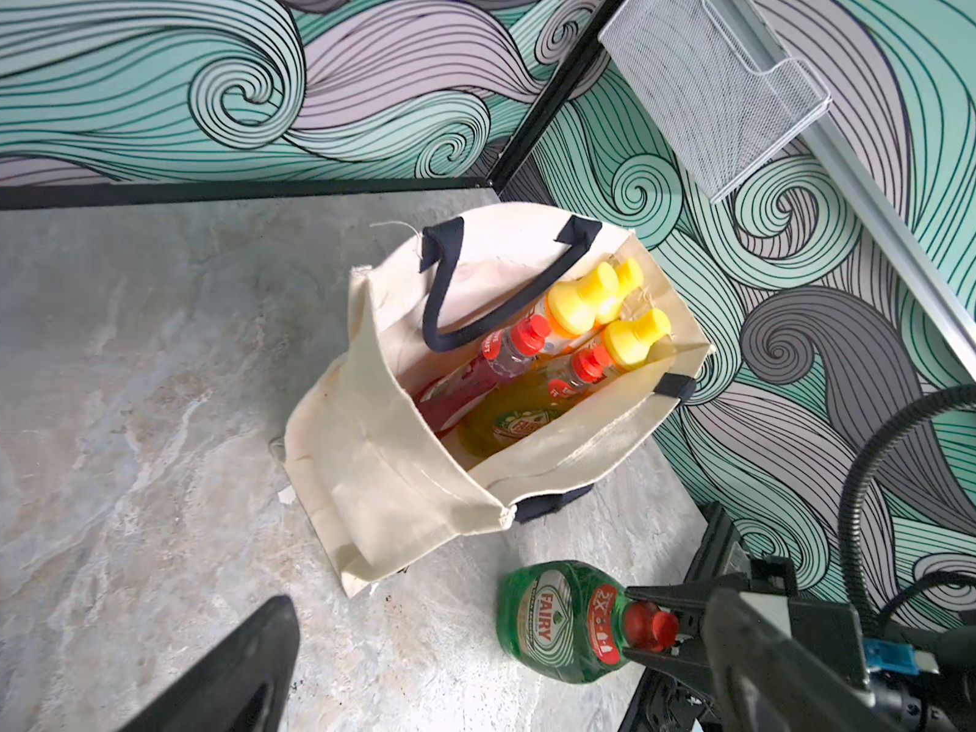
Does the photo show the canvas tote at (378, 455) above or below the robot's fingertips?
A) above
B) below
A)
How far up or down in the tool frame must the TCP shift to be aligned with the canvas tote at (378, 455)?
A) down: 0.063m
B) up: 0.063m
A)
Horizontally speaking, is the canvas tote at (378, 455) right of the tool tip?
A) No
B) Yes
A)
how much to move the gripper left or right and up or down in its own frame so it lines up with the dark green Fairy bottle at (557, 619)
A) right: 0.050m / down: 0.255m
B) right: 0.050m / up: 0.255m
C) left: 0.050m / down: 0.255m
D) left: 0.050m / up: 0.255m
A)
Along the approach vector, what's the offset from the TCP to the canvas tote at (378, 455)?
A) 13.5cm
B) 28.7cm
A)
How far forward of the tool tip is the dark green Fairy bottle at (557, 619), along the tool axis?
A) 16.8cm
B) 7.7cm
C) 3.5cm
A)
